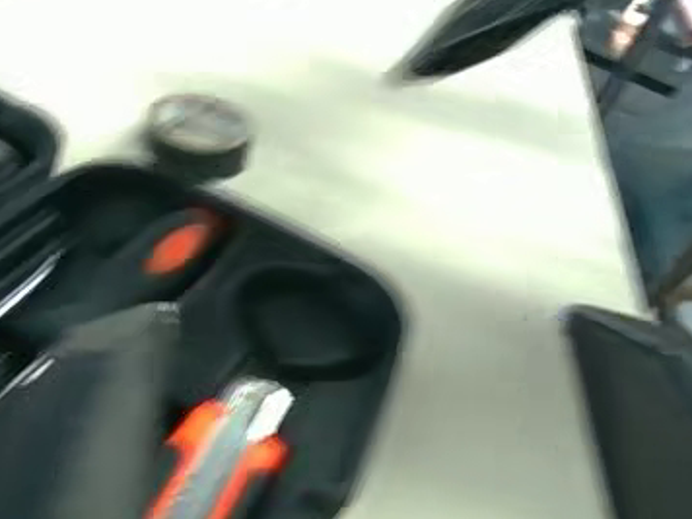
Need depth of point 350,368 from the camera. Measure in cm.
Roughly 24.5 cm.
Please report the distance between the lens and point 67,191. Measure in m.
Roughly 0.273 m.
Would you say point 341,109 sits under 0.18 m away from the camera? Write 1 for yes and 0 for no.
0
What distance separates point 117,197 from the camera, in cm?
Roughly 28.4 cm.
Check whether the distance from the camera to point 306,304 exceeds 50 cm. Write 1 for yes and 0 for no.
0
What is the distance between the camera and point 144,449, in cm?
Roughly 9.0 cm.
